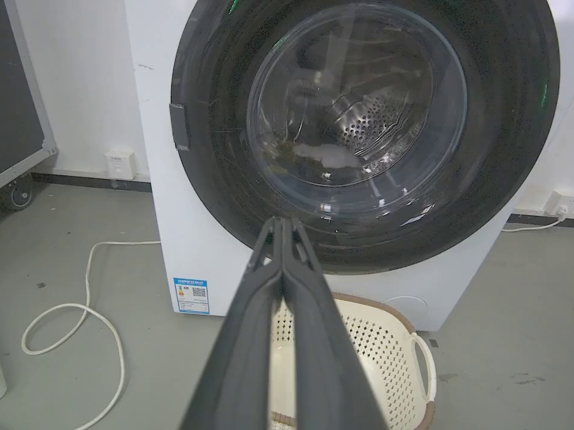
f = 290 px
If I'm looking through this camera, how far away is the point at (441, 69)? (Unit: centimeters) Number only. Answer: 38
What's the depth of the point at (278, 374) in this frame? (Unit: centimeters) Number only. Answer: 57
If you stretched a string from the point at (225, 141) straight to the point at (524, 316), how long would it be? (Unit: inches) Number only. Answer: 35
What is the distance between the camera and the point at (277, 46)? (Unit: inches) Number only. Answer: 15
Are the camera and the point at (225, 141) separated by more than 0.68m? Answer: no
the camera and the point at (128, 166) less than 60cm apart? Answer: no
